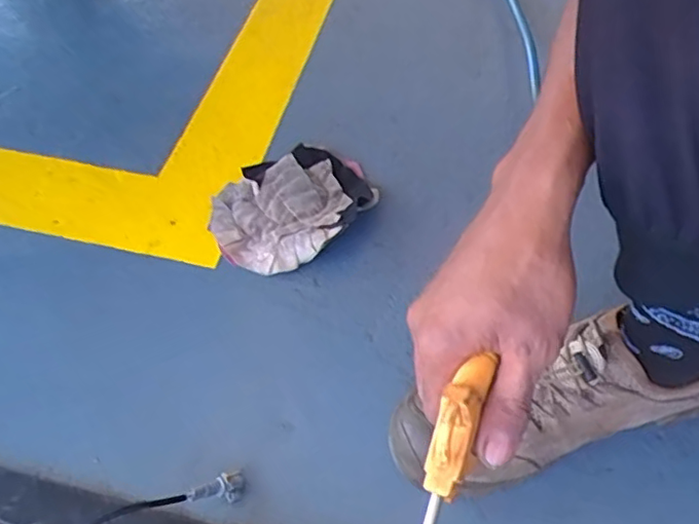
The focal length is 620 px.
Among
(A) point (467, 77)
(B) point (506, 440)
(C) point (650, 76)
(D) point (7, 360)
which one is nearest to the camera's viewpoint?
(C) point (650, 76)

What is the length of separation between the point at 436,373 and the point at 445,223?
366 millimetres

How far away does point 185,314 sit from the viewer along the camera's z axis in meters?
0.604

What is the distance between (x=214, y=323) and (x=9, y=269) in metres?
0.228

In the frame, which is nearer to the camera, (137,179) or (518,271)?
(518,271)

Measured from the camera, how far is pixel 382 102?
779mm

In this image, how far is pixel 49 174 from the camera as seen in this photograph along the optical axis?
701 millimetres

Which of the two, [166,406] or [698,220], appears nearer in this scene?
[698,220]

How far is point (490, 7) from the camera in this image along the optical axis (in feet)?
3.111

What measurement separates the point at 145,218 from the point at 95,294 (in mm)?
95

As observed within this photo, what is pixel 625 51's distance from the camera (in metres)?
0.262

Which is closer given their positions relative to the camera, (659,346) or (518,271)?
(518,271)

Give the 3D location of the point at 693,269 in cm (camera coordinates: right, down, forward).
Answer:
(20.1, 0.5, 36.1)

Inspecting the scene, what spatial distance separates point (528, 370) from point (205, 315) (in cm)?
36.5

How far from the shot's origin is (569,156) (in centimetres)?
33.6

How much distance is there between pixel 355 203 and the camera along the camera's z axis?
625 mm

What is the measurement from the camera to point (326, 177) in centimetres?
68.7

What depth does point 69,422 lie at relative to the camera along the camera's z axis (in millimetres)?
539

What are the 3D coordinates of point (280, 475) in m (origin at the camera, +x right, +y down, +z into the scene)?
(-0.058, 0.177, 0.513)

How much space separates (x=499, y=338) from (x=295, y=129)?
1.550 ft

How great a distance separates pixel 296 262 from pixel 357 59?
0.374 meters

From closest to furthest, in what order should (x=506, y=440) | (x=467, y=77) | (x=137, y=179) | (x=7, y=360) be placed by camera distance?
(x=506, y=440) < (x=7, y=360) < (x=137, y=179) < (x=467, y=77)

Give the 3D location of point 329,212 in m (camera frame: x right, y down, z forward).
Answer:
(-0.021, -0.052, 0.641)
